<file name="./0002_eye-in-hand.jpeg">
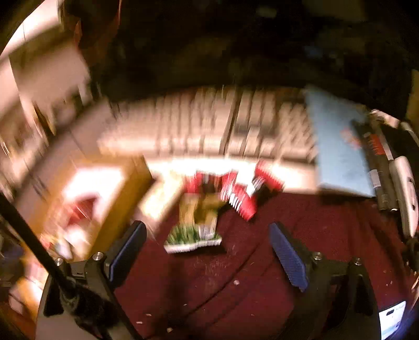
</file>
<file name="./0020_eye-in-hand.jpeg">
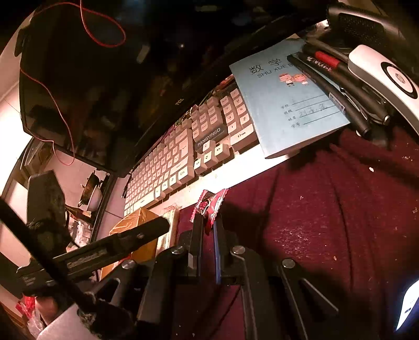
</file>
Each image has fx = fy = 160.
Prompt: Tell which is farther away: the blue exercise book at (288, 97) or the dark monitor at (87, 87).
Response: The dark monitor is more distant.

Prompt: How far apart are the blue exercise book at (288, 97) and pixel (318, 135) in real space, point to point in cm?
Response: Close to 5.2 centimeters.

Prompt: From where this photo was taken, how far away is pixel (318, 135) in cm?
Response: Roughly 9.8 centimeters.

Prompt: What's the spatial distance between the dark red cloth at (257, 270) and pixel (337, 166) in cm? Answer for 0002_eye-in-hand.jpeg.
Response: Approximately 13.3 centimeters.

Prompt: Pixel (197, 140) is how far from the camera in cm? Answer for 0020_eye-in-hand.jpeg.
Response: It's about 22.9 centimeters away.

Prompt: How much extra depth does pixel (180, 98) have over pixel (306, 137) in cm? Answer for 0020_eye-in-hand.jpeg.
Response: Pixel (180, 98) is 15.3 centimeters farther back.

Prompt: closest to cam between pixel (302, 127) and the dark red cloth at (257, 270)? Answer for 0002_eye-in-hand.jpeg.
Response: Going with the dark red cloth at (257, 270).

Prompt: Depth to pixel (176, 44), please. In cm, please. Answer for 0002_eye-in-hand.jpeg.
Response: Estimated at 21.8 centimeters.

